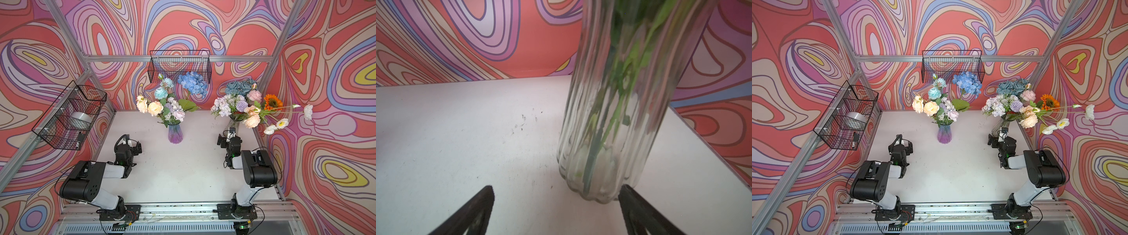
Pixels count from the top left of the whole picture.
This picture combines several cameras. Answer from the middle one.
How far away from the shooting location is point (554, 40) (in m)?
0.36

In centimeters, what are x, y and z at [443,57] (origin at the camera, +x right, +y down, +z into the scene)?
(-32.2, -16.1, 37.6)

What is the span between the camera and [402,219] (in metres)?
0.16

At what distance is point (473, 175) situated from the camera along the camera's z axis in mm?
191

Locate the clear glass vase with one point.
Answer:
[610, 122]

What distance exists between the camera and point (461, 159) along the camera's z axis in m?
0.21

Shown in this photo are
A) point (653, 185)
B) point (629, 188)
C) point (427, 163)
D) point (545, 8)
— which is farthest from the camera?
point (545, 8)

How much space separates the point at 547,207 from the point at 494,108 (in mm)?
221

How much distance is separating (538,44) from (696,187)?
15.94 inches

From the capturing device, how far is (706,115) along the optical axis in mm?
264

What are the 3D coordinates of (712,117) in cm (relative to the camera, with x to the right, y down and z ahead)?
(30.2, 0.1, 25.3)

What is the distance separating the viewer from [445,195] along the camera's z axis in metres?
0.17

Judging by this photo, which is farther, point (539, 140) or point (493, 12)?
point (493, 12)

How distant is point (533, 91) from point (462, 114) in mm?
162

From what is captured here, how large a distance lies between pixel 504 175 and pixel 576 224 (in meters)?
0.11

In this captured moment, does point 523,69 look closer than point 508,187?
No

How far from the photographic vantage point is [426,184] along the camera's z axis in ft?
0.61

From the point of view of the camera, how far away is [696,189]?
16.5 cm
